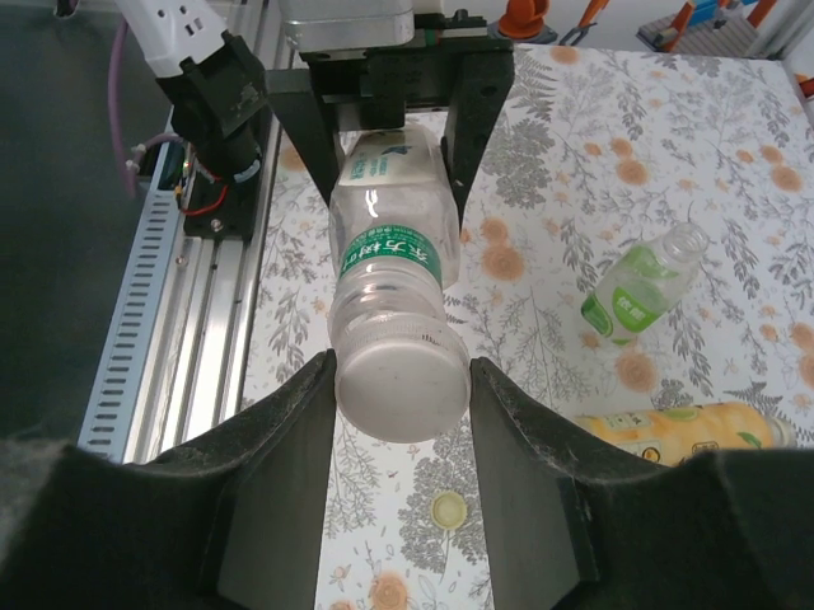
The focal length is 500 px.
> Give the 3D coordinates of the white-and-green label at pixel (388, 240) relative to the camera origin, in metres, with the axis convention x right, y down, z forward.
(-0.008, -0.023, 0.189)
